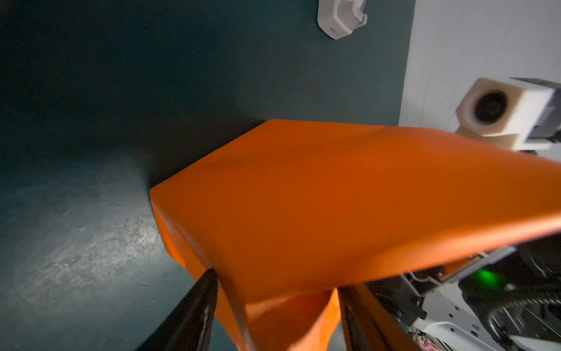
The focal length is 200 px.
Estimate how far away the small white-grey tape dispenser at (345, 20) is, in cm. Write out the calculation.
Real span: about 6.0 cm
Endpoints: (317, 20), (367, 20)
Span in the image = 367 - 317 = 50 px
Distance from the camera = focal length * real span / span in the image = 200 * 6.0 / 50 = 24.0 cm
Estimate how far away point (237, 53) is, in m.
0.18
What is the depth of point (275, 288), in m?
0.07
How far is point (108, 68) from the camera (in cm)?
12.3
